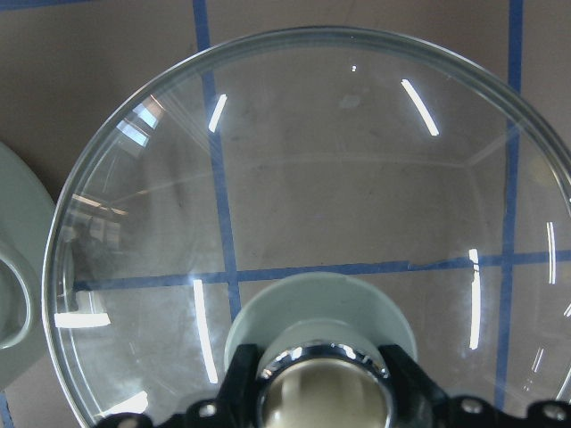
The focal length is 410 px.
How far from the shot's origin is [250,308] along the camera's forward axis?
15.3 centimetres

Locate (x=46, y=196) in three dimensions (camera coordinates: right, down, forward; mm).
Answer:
(-196, -12, 331)

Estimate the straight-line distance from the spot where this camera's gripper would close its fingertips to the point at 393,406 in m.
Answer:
0.04

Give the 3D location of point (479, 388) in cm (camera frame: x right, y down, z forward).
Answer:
(17.2, 16.2, 37.6)

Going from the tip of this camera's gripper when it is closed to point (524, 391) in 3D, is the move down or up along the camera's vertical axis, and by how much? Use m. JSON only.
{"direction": "down", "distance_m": 0.105}

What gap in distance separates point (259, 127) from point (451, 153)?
144 mm

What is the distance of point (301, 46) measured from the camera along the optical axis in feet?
0.55

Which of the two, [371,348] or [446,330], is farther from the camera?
[446,330]

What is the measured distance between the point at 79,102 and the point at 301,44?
24.1 centimetres

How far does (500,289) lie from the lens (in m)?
0.35

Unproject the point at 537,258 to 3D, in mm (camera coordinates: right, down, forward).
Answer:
(207, 39, 345)

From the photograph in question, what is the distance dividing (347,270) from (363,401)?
23.8cm

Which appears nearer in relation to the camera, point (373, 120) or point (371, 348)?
point (371, 348)

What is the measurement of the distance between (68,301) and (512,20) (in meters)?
0.35

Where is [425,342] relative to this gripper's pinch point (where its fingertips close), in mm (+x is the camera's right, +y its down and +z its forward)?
(109, 58, 208)

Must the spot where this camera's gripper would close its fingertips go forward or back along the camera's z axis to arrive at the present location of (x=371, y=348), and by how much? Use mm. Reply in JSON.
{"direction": "back", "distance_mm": 25}

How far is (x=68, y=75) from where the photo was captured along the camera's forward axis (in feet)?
1.07

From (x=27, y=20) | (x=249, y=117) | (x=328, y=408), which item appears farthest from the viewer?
(x=27, y=20)

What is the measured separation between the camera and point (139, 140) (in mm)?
191

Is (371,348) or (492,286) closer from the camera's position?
(371,348)

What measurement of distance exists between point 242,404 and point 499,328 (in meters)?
0.32

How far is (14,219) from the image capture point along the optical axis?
312 millimetres

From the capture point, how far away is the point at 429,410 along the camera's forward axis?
0.11 meters

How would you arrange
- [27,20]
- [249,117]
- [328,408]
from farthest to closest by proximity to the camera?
1. [27,20]
2. [249,117]
3. [328,408]

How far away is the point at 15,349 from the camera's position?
0.30m

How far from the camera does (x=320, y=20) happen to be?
1.027 feet

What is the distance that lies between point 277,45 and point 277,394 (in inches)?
5.10
